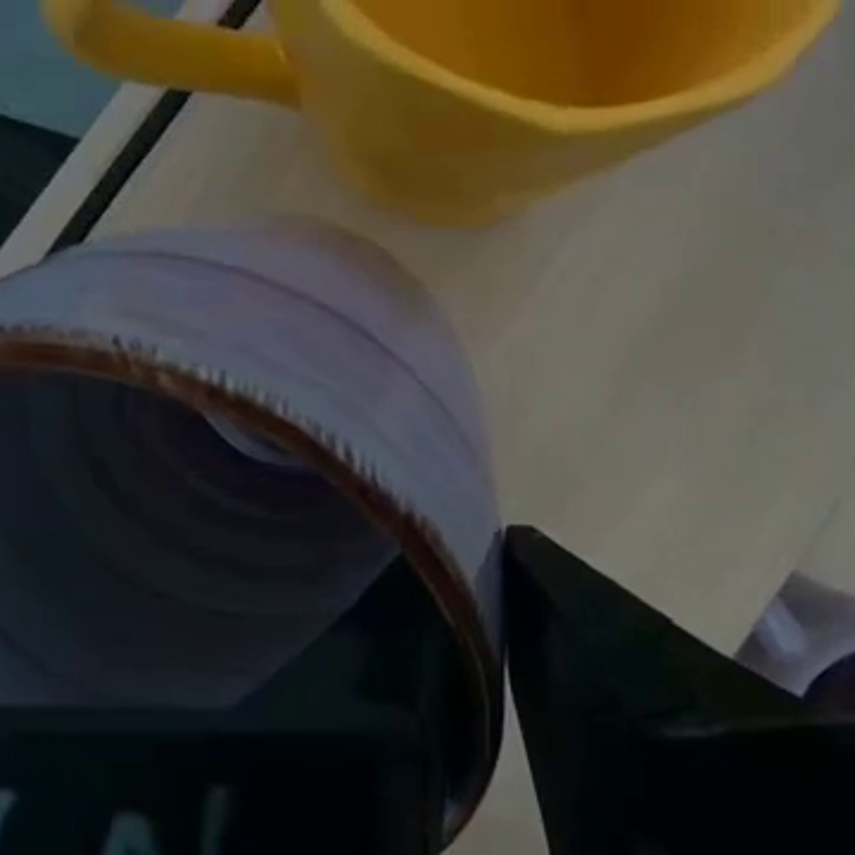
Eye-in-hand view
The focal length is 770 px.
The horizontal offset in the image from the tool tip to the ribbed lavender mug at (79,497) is 2.7 inches to the left.
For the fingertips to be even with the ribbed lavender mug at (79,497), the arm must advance 0.8 inches.
